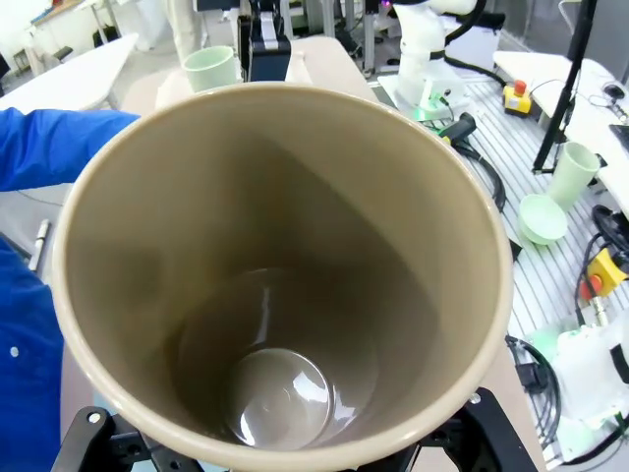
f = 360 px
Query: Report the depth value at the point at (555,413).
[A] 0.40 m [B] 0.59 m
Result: [A]
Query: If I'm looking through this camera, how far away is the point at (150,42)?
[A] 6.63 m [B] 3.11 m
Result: [B]
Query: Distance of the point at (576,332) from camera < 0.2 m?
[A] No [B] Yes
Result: [A]
